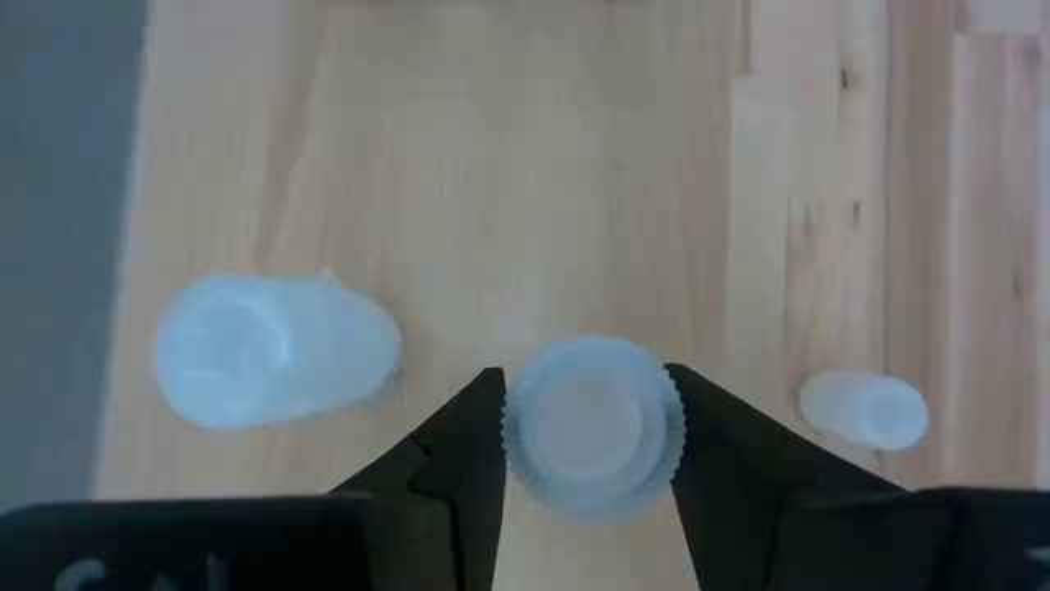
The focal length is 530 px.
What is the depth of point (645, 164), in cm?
16.0
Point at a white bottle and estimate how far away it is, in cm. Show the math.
Position in the image: (274, 347)
Opposite edges: (275, 278), (279, 420)
Apparent size = sqrt((279 - 275)^2 + (420 - 278)^2) = 142 px
Actual size: about 3.1 cm
Depth = focal length * actual size / apparent size = 530 * 3.1 / 142 = 11.6 cm
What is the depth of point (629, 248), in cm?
15.9
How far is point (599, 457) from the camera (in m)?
0.088
